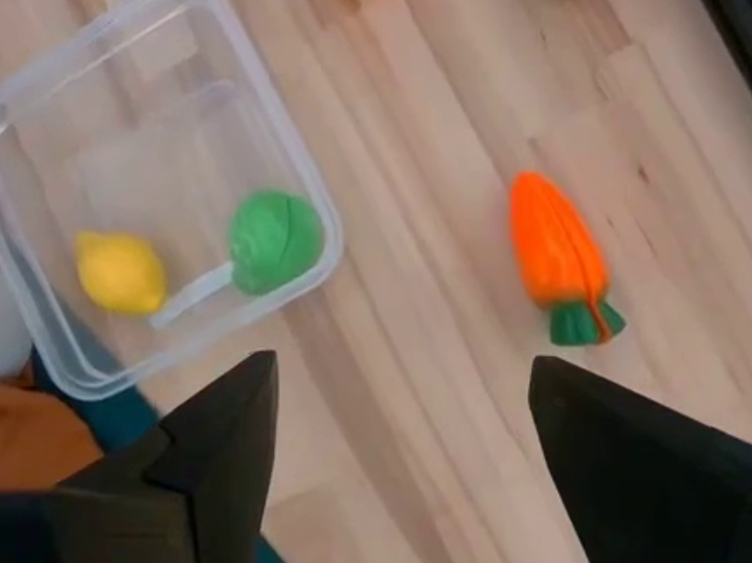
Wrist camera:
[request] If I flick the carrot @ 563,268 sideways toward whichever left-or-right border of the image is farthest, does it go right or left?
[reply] left
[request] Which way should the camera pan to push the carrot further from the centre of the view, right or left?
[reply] left
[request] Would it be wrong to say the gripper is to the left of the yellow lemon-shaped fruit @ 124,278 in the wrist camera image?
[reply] yes
